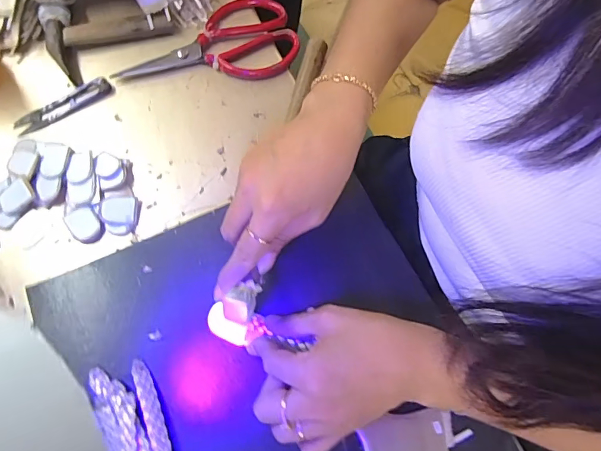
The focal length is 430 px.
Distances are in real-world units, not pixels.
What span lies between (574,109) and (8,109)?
491mm

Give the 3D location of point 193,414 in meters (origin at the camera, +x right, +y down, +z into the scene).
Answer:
(-0.082, 0.140, 0.340)

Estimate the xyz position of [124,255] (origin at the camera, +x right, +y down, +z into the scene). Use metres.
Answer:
(-0.150, 0.024, 0.361)

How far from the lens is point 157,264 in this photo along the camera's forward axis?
36.4 centimetres

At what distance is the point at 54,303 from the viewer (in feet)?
1.15

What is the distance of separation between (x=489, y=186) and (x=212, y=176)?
0.26m

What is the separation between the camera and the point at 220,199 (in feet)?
1.33

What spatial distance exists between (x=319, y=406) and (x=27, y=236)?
295 mm

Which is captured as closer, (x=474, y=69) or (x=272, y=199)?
(x=474, y=69)

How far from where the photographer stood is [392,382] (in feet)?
0.99

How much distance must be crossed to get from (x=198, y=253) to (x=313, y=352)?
0.14 m

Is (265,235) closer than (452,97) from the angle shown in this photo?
No

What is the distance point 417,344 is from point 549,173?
147 millimetres

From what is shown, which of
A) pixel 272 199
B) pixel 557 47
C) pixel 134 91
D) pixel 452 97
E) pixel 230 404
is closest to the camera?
pixel 557 47

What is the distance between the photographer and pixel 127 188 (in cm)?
39.7

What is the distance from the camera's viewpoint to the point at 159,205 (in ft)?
1.30

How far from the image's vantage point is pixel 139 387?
33.3 cm

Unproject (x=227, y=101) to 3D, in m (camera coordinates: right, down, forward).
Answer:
(-0.077, -0.131, 0.432)

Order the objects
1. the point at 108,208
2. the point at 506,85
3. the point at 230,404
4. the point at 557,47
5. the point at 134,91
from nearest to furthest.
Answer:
the point at 557,47
the point at 506,85
the point at 230,404
the point at 108,208
the point at 134,91

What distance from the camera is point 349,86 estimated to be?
0.31 meters

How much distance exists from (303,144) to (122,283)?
0.629 ft

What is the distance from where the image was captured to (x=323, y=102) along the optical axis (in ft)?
1.03

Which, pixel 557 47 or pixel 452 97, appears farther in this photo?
pixel 452 97
